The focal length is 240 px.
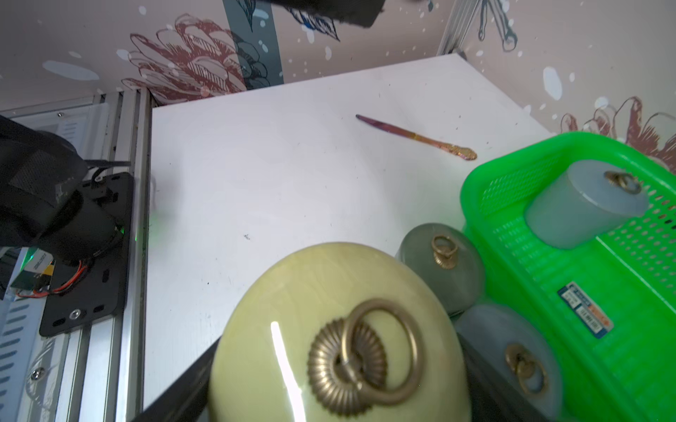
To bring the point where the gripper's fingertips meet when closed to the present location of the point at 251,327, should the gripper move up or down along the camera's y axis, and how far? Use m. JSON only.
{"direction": "up", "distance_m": 0.017}

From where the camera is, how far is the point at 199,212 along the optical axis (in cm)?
33.5

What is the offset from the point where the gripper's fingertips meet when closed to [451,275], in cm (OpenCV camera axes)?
(9.8, 0.3, 11.2)

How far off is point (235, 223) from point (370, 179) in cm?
21.2

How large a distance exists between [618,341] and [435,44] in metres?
0.680

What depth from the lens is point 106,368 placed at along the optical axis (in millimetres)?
237

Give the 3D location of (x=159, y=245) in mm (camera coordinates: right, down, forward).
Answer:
(-232, 45, 307)

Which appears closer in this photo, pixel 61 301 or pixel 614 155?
pixel 61 301

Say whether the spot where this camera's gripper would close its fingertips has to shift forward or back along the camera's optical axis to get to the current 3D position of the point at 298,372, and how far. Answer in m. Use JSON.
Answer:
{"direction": "back", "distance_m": 0.031}

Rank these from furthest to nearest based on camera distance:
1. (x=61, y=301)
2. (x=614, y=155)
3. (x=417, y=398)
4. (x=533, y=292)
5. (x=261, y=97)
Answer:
(x=261, y=97)
(x=614, y=155)
(x=61, y=301)
(x=533, y=292)
(x=417, y=398)

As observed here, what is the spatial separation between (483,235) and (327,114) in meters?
0.344

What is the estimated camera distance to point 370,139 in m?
0.428

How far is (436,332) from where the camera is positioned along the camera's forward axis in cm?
7.3

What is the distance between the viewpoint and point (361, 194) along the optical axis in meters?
0.365

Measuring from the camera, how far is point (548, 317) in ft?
0.623

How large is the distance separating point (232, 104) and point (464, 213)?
444 mm

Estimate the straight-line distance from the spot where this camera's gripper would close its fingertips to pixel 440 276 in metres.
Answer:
0.142

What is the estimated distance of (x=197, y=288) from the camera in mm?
282

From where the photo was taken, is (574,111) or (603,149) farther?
(574,111)

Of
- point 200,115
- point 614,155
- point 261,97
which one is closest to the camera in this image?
point 614,155

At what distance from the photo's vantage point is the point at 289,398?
0.062 m

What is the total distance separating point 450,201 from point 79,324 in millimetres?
471

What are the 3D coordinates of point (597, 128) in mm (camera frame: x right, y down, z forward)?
(475, -137, 434)

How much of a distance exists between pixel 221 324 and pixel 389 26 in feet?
2.153

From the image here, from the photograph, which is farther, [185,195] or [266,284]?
[185,195]

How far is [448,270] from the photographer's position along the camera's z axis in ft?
0.684

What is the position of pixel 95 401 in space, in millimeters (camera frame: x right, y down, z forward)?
(-231, 170, 224)
